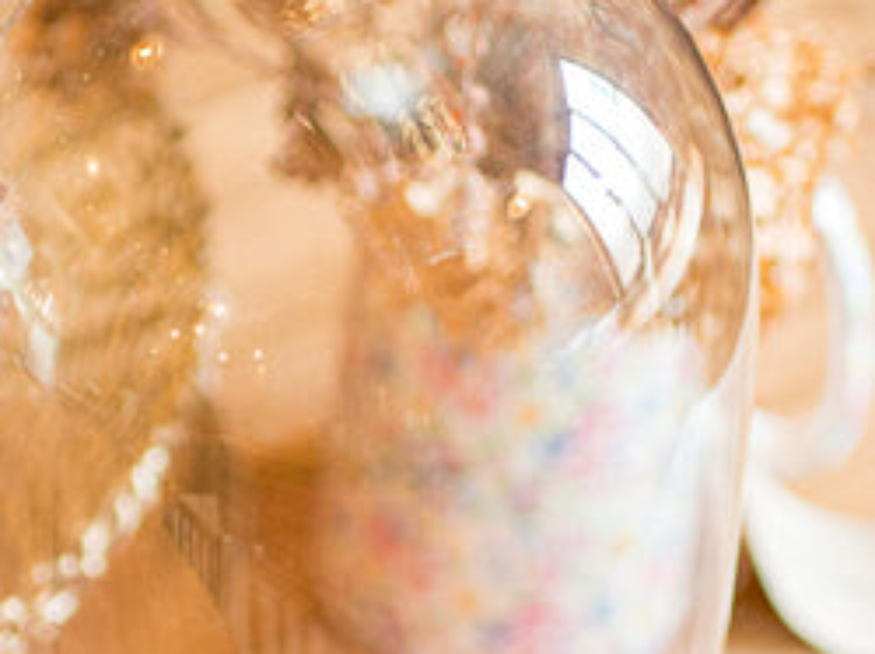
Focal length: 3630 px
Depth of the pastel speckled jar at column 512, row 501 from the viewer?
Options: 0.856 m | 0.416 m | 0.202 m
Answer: 0.856 m
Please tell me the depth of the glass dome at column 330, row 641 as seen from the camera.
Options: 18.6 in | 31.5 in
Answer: 31.5 in
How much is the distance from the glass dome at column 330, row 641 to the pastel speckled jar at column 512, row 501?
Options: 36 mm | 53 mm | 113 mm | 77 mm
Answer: 77 mm
